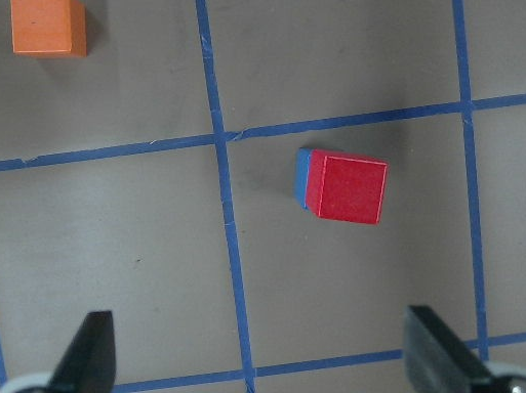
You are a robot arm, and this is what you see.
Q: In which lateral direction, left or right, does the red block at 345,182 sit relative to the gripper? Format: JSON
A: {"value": "right"}
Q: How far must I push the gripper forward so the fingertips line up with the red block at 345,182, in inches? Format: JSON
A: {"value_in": 8.0}
